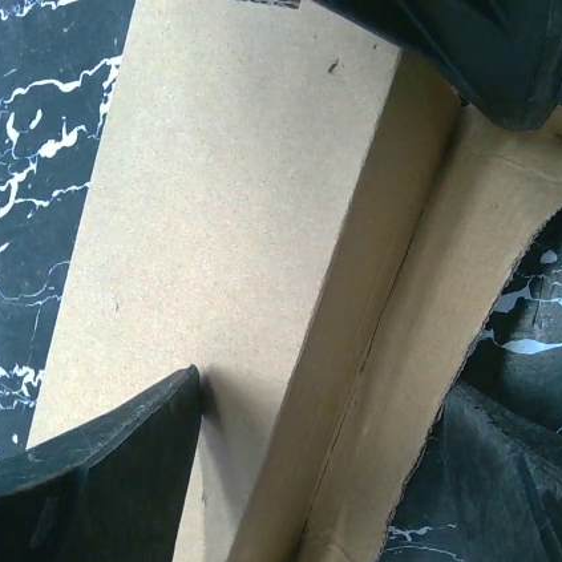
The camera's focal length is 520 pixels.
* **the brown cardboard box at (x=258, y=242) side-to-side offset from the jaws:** left by 0.016 metres
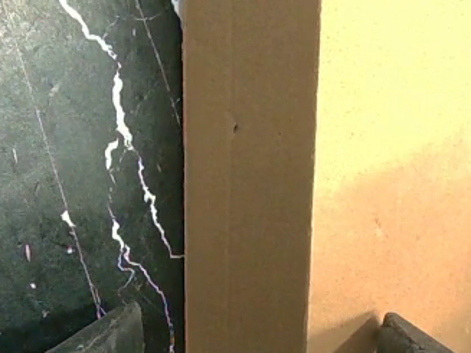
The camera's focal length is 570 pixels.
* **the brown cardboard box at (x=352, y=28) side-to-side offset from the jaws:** right by 0.021 metres
